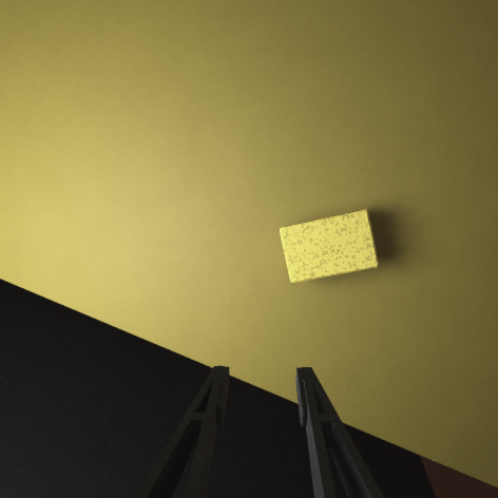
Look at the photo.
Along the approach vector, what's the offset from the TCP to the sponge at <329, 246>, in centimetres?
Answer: Looks like 24.9cm.
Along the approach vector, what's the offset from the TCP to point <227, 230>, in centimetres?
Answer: Looks like 31.0cm.
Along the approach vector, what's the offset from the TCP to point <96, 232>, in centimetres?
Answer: Looks like 34.1cm.
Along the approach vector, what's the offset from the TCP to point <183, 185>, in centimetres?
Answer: Looks like 33.1cm.
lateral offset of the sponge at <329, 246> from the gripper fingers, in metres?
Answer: Maybe 0.071m to the right.
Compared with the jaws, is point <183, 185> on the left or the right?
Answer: Left, I think.
